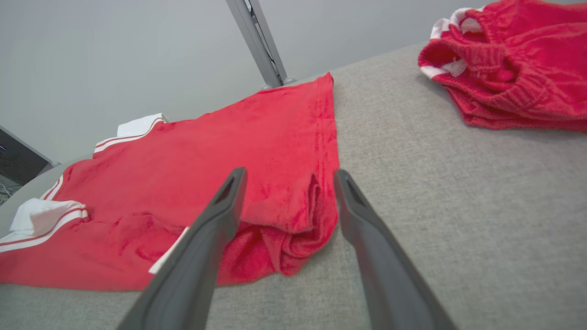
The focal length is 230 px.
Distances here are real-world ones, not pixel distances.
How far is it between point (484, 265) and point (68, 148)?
1.226 m

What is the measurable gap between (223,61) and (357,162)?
1.764ft

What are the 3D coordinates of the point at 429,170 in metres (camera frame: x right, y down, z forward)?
(0.091, 0.006, 0.147)

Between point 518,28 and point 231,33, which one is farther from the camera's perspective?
point 231,33

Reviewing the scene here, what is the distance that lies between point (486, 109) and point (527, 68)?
3.1 centimetres

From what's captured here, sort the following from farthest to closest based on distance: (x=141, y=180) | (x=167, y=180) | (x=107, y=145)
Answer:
(x=107, y=145), (x=141, y=180), (x=167, y=180)

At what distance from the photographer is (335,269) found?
12.5 centimetres

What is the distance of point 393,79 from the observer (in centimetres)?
23.7

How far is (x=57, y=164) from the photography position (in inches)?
35.86

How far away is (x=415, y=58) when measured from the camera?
0.840 ft

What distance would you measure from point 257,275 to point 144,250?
102 millimetres

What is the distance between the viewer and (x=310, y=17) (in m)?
0.505

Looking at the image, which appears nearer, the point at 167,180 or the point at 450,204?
the point at 450,204

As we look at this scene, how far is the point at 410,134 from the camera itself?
0.173m

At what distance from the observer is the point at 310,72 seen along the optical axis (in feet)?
1.960

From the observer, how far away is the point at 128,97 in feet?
2.206

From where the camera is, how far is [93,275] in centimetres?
17.3

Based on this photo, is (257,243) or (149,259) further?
(149,259)

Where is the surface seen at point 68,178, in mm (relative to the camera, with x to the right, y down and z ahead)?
(-331, 25, 320)

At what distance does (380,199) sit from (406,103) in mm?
104

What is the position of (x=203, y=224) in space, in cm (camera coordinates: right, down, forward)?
(-2.9, 2.1, 7.4)

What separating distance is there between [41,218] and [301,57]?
556 millimetres

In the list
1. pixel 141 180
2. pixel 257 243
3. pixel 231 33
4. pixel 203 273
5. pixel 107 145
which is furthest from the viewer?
pixel 231 33
